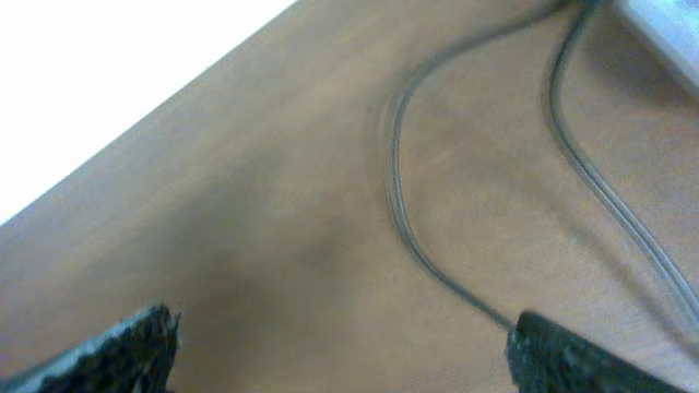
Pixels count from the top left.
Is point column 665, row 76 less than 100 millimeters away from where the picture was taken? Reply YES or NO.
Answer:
NO
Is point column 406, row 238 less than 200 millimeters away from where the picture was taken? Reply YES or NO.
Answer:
NO
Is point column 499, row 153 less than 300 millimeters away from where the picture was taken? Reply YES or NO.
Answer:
YES
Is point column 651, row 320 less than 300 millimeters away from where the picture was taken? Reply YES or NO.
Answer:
YES
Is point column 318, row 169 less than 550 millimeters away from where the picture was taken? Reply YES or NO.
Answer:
YES
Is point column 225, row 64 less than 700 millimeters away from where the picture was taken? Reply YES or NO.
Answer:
YES
